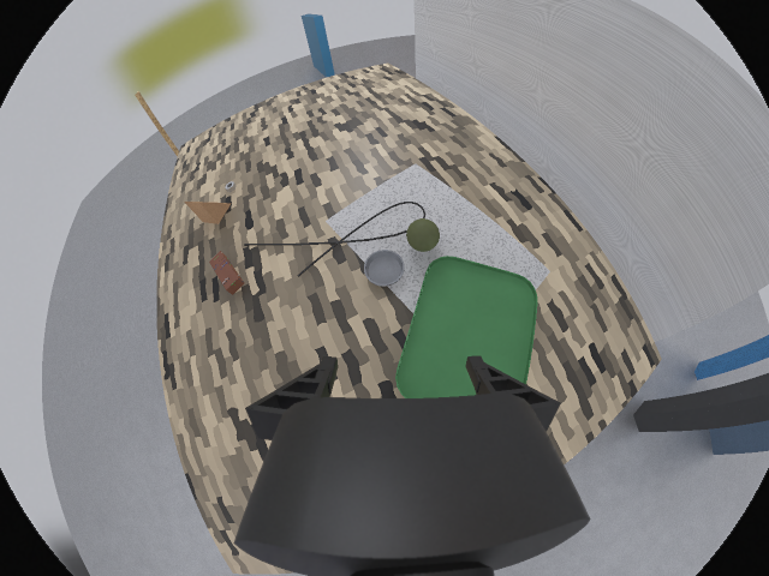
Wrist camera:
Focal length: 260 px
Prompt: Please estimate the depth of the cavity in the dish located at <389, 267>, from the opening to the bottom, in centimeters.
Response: approx. 1 cm

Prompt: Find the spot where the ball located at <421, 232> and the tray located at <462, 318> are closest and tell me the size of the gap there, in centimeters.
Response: approx. 2 cm

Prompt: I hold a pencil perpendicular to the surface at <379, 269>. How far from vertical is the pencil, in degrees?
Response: approx. 0°

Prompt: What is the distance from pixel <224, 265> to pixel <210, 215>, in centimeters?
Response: approx. 16 cm

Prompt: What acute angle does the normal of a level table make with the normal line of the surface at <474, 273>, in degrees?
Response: approx. 1°

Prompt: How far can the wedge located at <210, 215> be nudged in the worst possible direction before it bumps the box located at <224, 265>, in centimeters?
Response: approx. 11 cm

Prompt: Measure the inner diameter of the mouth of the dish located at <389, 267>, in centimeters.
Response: approx. 6 cm

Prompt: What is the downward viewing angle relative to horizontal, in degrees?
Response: approx. 66°

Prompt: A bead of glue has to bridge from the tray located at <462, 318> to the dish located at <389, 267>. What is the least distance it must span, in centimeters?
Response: approx. 3 cm

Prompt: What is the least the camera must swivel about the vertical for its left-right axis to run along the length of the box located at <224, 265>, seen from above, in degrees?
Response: approx. 44°

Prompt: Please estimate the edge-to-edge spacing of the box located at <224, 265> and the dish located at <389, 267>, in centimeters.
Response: approx. 24 cm

